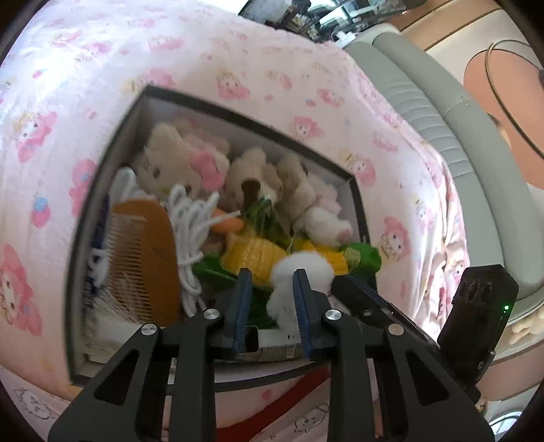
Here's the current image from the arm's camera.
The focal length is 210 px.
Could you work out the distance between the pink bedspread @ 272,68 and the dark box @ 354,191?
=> about 45.1 cm
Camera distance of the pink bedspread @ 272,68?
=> about 47.7 cm
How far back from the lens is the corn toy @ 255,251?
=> about 16.2 cm
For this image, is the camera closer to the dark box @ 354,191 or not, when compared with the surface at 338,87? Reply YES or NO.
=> YES
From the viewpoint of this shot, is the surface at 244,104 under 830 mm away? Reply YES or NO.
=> YES
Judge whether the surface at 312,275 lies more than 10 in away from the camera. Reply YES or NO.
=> NO
